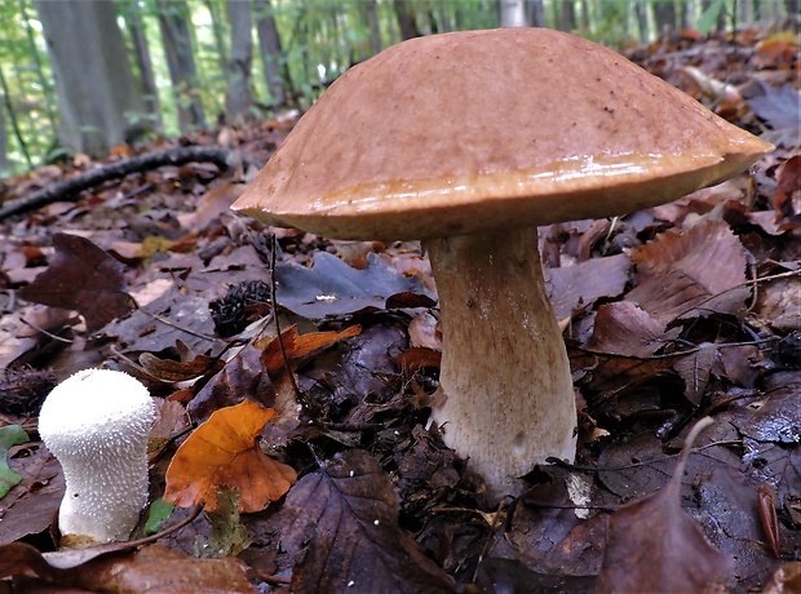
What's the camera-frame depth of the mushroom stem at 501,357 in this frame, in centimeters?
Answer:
25.4 centimeters
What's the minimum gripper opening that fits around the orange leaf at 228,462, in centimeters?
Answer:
3.3 centimeters
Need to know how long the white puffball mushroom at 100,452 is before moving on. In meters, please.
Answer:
0.052 meters
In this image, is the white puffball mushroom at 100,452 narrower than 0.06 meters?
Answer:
yes
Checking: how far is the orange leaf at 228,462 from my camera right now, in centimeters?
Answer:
25.6 centimeters
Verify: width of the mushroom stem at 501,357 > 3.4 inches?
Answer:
no
